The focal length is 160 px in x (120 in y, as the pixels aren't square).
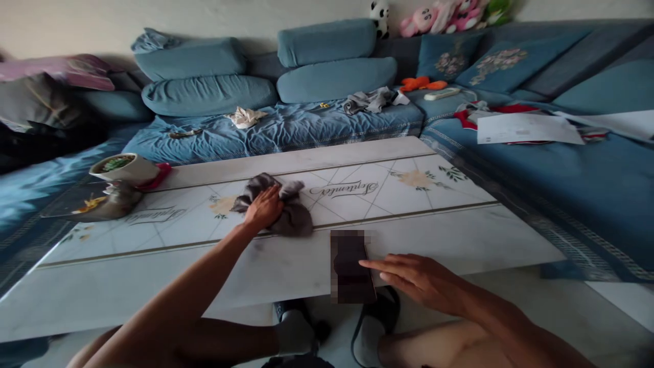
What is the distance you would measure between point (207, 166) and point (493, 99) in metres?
1.62

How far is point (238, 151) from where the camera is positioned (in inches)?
37.52

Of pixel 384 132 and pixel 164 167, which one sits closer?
pixel 164 167

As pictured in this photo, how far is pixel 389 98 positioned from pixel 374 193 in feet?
3.42

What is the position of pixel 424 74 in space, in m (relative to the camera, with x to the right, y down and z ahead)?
(0.779, -1.070, 1.180)

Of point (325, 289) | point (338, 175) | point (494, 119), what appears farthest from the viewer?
point (494, 119)

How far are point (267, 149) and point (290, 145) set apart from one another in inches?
5.56

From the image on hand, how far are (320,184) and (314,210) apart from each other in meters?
0.12

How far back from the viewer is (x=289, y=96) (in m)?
1.20

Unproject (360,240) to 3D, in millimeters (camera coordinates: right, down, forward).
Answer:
(94, 177, 368)

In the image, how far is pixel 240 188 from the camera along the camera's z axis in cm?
54.3

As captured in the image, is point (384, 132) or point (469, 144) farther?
point (384, 132)

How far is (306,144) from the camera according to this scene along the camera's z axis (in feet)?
3.17

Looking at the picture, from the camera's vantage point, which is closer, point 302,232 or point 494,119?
point 302,232

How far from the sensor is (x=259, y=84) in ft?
3.57

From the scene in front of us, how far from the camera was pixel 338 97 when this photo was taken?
1196mm

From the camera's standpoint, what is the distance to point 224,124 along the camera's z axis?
1072 millimetres

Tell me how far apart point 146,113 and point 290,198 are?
5.191 feet

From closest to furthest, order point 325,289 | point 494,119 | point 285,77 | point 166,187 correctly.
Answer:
point 325,289 → point 166,187 → point 494,119 → point 285,77

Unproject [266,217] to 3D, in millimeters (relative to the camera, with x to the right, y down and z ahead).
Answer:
(-135, 117, 404)

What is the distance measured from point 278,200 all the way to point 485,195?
590 mm

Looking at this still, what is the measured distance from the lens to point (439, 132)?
0.90 meters

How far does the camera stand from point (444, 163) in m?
0.55
